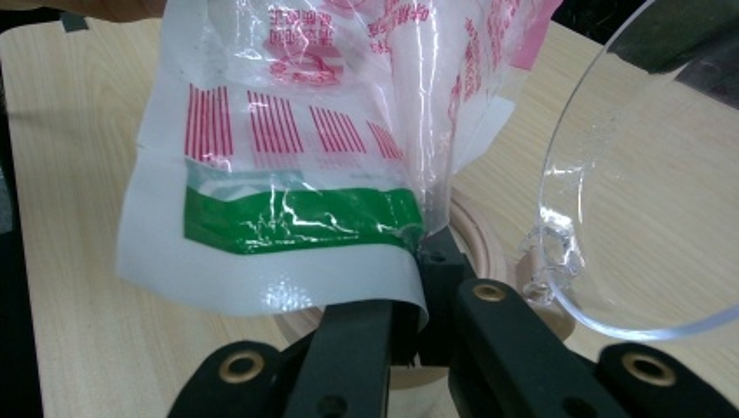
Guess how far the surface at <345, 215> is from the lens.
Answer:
3.1 inches
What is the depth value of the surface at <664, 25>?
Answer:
3.6 inches
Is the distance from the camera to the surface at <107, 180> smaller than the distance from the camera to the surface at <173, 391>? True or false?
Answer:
false
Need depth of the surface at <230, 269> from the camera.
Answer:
2.8 inches
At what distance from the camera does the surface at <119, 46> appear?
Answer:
14.7 inches
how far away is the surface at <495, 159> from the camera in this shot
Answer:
12.0 inches
